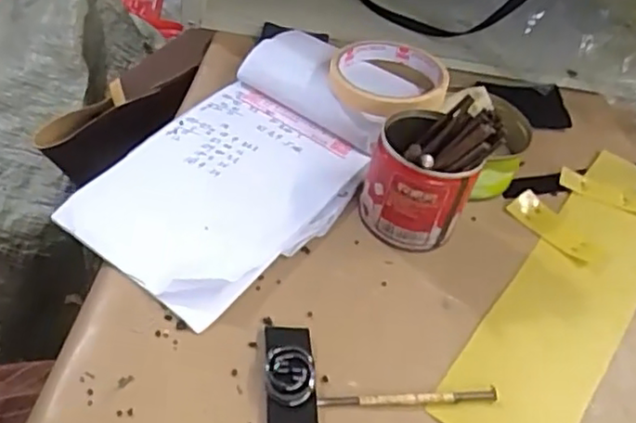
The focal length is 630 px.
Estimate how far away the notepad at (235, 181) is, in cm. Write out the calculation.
Edge pixels: (87, 247), (332, 47)
Actual span: about 22.3 cm
Span in pixels = sqrt((332 - 87)^2 + (247 - 47)^2) = 316 px
Depth = focal length * actual span / span in pixels = 630 * 22.3 / 316 = 44.5 cm
